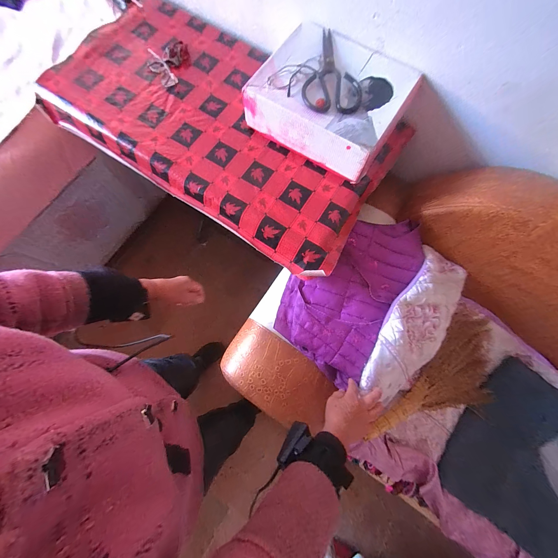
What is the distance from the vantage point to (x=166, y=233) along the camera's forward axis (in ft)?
3.97

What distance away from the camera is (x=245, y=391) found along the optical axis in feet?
1.85

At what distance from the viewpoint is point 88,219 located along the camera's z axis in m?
1.00

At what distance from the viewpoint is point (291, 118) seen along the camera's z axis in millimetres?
485

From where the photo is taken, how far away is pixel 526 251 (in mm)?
544

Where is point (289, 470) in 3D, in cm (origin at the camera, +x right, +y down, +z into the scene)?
(1.4, 26.9, 33.5)

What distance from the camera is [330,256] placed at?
0.50 meters

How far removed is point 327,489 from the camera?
1.025 ft

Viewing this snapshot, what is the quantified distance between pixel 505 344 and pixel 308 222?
76.7cm

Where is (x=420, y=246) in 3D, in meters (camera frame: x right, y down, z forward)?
(0.354, -0.081, 0.599)

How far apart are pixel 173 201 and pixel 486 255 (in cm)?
123.6

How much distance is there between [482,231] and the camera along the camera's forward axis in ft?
1.84

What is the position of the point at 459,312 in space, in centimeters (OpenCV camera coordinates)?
(55.6, 10.2, 73.5)

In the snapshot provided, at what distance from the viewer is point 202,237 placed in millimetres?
1239

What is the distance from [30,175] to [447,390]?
1368 mm

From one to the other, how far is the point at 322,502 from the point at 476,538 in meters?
0.80

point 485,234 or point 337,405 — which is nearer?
point 337,405

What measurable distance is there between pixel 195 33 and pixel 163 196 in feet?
2.25

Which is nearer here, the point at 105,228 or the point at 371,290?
the point at 371,290

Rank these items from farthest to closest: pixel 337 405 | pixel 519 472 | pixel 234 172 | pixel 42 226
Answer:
pixel 42 226, pixel 519 472, pixel 234 172, pixel 337 405

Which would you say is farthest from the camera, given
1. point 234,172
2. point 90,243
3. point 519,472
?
point 90,243

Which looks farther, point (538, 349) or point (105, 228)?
point (105, 228)

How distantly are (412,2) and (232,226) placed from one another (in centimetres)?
54.6
